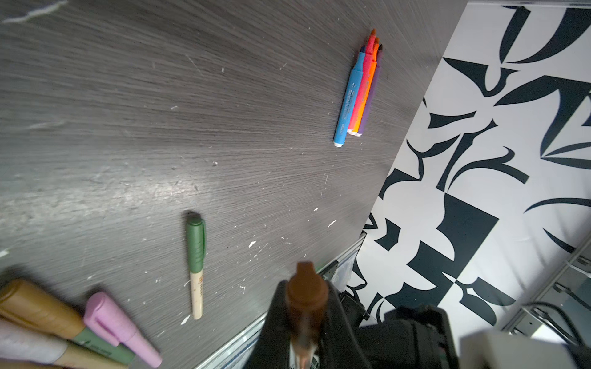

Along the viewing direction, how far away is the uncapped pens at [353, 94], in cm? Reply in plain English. That's 27.3 centimeters.
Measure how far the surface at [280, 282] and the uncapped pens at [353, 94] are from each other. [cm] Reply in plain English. My estimate is 24.6 centimeters.
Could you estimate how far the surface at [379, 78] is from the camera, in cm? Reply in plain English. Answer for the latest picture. The depth is 33.7 centimeters.
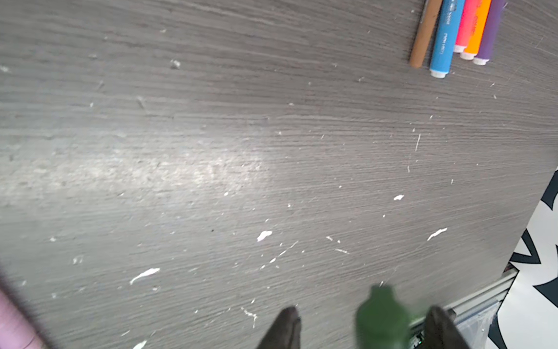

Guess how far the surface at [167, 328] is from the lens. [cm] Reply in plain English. 26.5 centimeters, roughly.
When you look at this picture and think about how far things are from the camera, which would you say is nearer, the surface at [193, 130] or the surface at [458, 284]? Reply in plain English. It looks like the surface at [193, 130] is nearer.
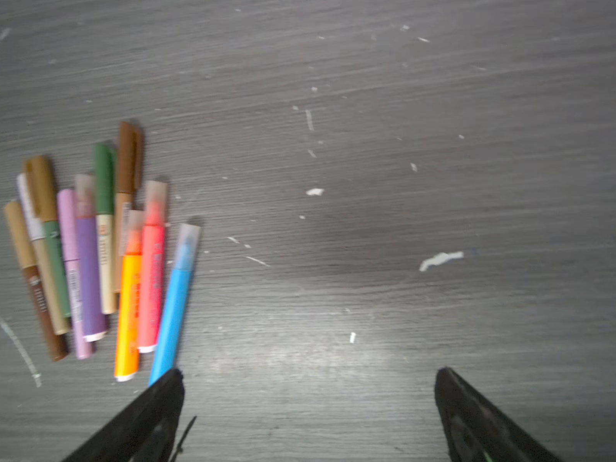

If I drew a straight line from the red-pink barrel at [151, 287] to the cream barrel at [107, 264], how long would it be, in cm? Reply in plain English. Somewhere around 4.6 centimeters.
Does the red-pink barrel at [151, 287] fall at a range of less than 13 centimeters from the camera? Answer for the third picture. No.
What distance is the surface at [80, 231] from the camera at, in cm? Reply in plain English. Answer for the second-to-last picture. Roughly 20.5 centimeters from the viewpoint.
